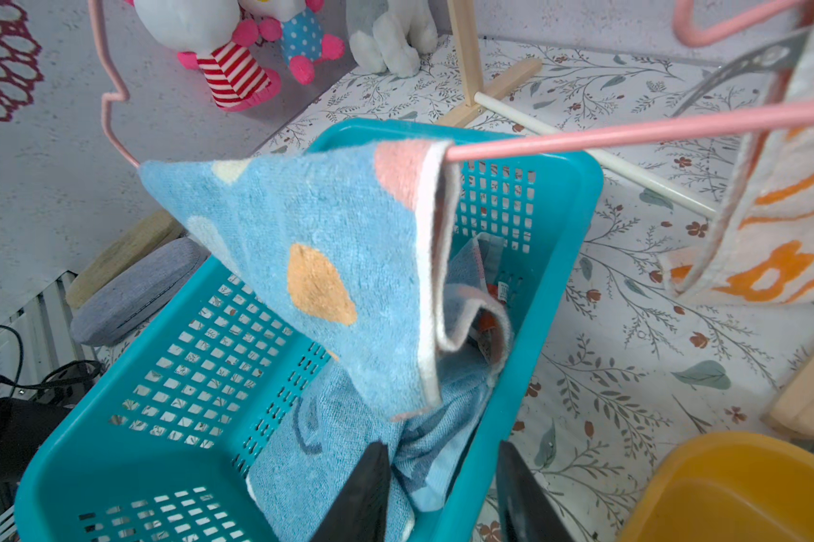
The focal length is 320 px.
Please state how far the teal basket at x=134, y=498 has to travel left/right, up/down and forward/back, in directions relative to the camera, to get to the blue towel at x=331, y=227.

right: 165 mm, up: 163 mm, back: 84 mm

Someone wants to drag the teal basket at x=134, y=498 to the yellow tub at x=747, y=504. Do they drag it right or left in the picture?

right

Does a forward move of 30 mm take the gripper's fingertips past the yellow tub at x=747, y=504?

no

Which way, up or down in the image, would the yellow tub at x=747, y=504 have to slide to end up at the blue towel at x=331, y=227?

up

